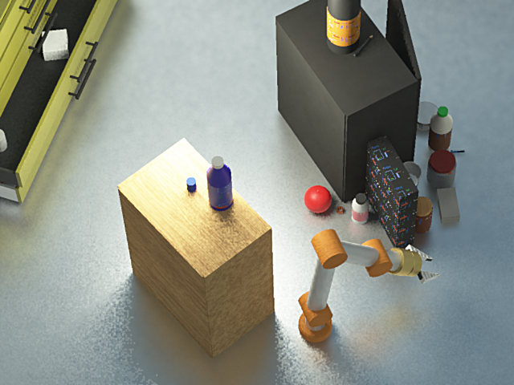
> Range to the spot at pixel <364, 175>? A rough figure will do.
514 cm
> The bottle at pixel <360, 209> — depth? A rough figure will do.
511 cm
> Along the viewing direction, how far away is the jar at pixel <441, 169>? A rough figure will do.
514 cm
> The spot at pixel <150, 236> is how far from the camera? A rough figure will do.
473 cm
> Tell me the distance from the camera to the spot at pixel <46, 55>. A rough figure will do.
533 cm
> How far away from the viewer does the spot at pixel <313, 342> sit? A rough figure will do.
498 cm
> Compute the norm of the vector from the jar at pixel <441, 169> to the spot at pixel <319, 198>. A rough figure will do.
36 cm
